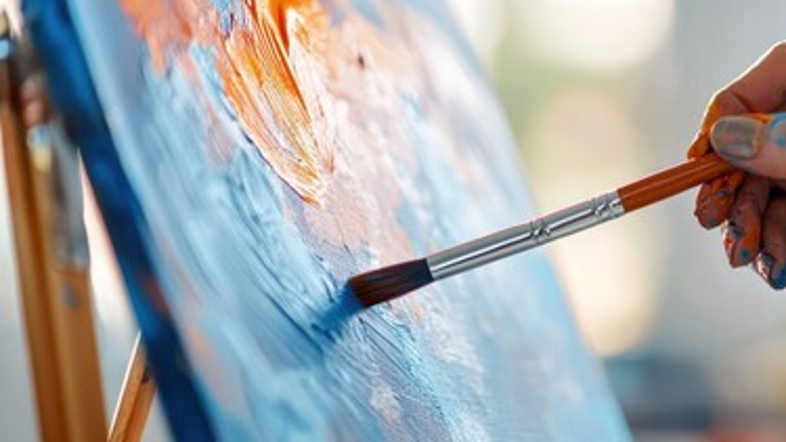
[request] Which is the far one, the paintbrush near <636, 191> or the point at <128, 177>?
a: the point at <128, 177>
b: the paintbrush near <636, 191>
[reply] b
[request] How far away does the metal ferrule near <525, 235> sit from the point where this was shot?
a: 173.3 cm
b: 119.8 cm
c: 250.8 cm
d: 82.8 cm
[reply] d
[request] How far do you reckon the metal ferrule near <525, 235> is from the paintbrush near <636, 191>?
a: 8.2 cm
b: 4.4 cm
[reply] b
